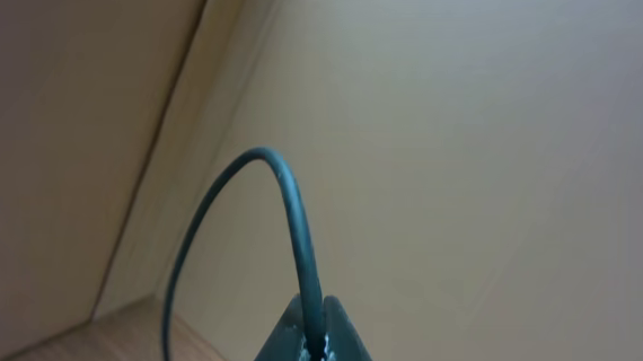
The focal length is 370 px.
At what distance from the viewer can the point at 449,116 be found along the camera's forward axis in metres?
0.415

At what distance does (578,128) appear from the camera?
14.41 inches

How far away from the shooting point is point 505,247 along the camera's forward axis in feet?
1.338

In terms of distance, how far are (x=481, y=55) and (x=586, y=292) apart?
0.274m

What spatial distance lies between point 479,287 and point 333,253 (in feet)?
0.600

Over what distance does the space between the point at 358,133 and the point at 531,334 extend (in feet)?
0.997

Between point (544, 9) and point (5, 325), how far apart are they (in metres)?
0.664

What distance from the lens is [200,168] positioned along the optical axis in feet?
1.759

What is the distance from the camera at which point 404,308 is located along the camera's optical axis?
1.514ft

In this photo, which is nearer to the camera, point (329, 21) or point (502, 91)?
point (502, 91)

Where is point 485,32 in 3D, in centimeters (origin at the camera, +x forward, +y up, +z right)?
(38.6, 15.7, 17.4)

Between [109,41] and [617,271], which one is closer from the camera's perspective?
[109,41]

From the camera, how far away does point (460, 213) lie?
1.386 ft

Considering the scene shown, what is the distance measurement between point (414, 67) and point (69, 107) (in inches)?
13.92

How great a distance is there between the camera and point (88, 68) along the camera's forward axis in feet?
1.076

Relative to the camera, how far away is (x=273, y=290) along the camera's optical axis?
0.530 m

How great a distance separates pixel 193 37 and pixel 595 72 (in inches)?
16.59

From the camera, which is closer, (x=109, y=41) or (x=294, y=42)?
(x=109, y=41)

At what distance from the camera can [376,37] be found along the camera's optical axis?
43.0cm

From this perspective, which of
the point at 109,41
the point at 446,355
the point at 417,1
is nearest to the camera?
the point at 109,41

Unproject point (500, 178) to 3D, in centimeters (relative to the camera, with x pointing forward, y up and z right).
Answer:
(40.3, 0.2, 19.7)

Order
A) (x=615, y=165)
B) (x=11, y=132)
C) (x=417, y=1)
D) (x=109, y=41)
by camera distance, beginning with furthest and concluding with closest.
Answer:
(x=417, y=1), (x=615, y=165), (x=109, y=41), (x=11, y=132)

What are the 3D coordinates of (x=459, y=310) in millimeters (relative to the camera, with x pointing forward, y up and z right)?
(435, -156, 165)
